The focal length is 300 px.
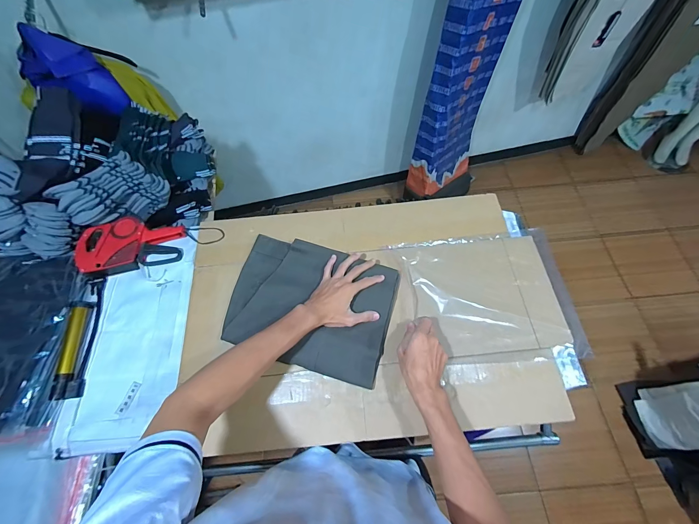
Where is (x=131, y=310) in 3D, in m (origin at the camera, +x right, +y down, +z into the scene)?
(-0.488, 0.109, 0.670)

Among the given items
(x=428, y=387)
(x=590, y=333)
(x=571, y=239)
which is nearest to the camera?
(x=428, y=387)

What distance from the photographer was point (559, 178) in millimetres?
1983

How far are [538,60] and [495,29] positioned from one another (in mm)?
508

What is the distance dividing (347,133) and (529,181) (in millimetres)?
1241

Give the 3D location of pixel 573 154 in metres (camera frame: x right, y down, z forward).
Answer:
(1.492, -0.718, 1.996)

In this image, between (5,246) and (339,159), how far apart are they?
4.879 ft

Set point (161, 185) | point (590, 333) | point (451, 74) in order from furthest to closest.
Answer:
1. point (590, 333)
2. point (451, 74)
3. point (161, 185)

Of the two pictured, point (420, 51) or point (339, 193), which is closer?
point (420, 51)

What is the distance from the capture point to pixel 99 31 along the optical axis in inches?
44.23

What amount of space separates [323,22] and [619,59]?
5.293 ft

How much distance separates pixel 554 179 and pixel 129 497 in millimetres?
2435

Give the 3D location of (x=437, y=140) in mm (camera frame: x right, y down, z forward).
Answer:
(438, -600, 1482)

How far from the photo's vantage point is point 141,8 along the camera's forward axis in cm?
113.3

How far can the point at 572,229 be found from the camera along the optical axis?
6.147ft

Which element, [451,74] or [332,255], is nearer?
[332,255]

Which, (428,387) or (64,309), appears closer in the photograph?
(428,387)

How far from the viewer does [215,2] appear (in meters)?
1.172

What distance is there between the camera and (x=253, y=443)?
55.1cm

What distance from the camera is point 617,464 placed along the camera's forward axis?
129.1cm

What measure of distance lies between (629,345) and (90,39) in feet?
8.951

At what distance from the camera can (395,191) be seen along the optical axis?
1975mm

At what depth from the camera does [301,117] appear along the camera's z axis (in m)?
1.660
